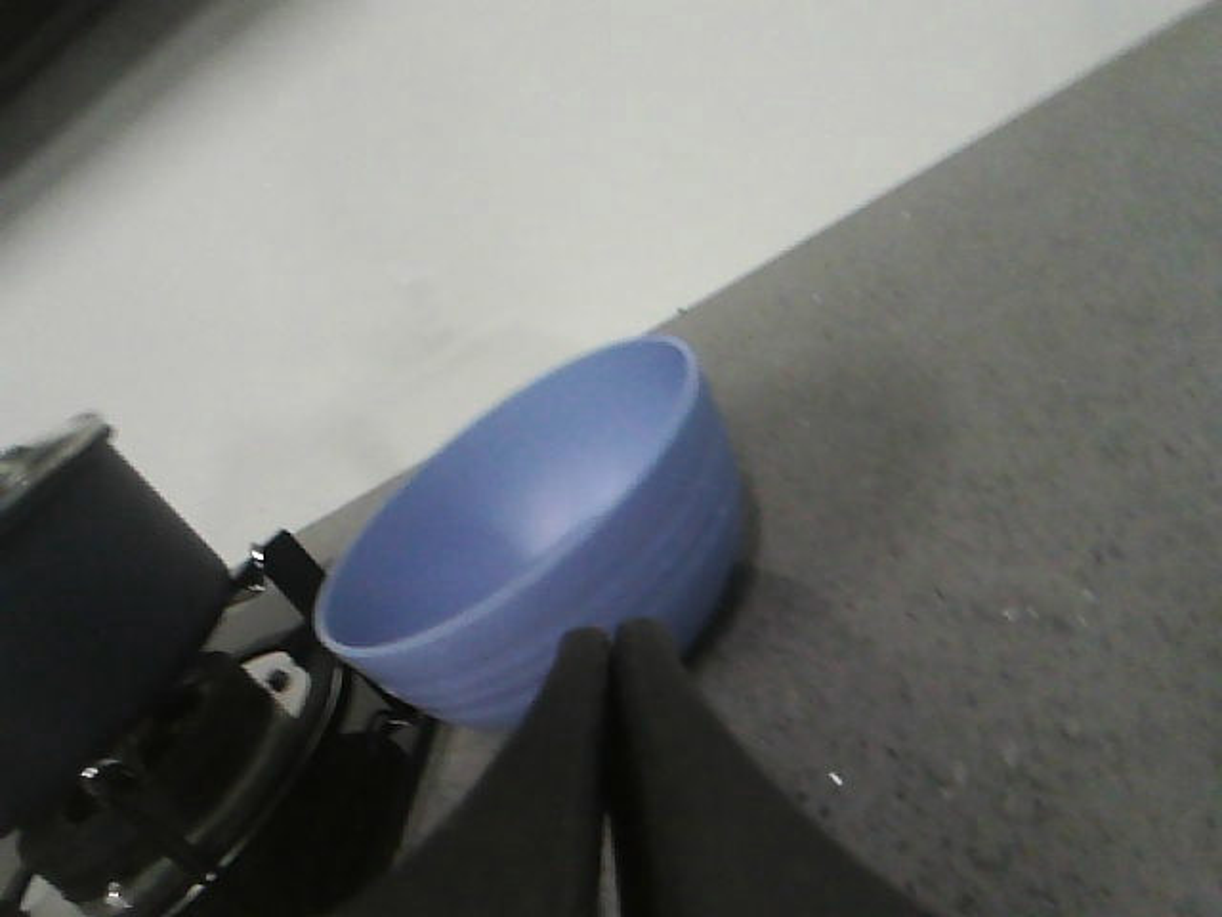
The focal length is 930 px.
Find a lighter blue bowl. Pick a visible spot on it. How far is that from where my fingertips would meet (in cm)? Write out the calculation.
Where the fingertips would meet: pixel (623, 692), depth ≈ 11.7 cm
Lighter blue bowl: pixel (545, 533), depth ≈ 37.2 cm
Ahead = object depth - fingertip depth = 37.2 - 11.7 = 25.5 cm
Right of the fingertips ≈ -3.0 cm
Down from the fingertips ≈ 0.6 cm
Distance = √(ahead² + right² + down²) = √(25.5² + (-3.0)² + 0.6²) = 25.7 cm
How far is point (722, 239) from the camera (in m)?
0.569
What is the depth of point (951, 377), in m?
0.340
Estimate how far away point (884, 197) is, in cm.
52.7
